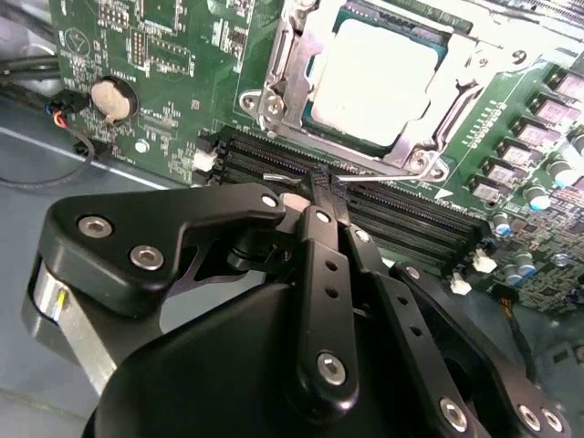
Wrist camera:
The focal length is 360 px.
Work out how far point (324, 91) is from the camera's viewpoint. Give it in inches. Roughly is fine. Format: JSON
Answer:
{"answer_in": 6}
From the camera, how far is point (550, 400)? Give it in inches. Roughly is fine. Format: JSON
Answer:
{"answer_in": 7}
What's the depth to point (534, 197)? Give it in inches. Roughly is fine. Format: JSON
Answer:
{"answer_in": 6}
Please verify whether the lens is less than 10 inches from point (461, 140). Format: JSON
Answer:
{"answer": true}
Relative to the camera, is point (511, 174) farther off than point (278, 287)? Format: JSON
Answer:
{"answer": true}
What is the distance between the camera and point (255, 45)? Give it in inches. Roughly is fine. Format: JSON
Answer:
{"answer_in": 6}
